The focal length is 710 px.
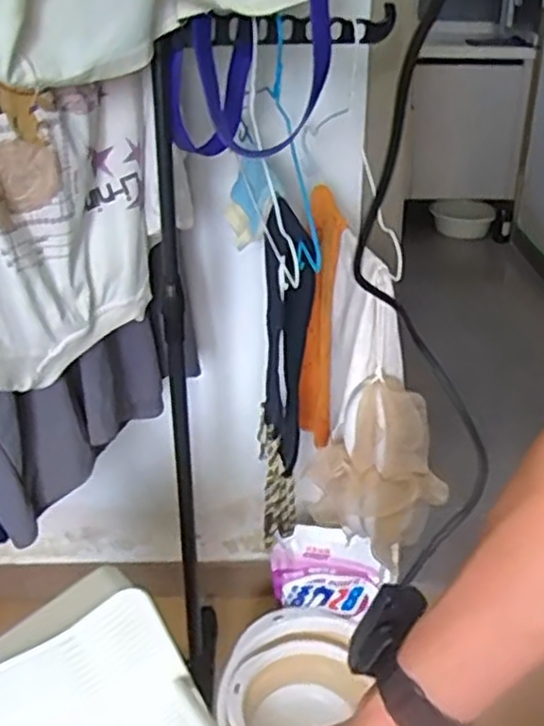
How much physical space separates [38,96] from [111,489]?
83.8 centimetres

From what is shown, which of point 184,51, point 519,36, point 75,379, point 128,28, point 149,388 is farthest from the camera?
point 519,36

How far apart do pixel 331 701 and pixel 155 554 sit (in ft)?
1.281

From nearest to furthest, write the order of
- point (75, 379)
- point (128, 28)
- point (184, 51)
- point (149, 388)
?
1. point (128, 28)
2. point (184, 51)
3. point (75, 379)
4. point (149, 388)

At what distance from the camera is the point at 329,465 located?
0.873 m

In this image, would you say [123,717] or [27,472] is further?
[27,472]

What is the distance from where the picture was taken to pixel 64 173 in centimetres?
73.8

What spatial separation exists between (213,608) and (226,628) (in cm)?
4.1

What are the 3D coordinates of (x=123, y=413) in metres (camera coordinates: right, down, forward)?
(-0.210, 0.066, 1.031)

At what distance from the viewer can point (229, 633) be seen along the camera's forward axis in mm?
1392

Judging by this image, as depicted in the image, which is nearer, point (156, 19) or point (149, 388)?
point (156, 19)

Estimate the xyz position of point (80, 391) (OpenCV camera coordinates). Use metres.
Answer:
(-0.236, 0.031, 0.894)

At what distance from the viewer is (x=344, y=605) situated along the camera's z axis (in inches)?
49.56

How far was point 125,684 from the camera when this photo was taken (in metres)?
0.757

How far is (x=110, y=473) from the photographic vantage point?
52.90 inches

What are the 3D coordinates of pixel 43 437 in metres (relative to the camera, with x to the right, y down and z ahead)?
(-0.273, 0.085, 0.878)

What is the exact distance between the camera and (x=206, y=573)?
141.8cm

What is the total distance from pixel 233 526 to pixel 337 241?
27.12 inches

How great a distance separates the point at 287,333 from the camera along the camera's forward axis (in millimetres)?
899

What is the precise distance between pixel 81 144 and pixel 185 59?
0.146 meters

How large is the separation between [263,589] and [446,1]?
2245 mm

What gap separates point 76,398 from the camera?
2.939 ft

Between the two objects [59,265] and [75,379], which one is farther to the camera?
[75,379]
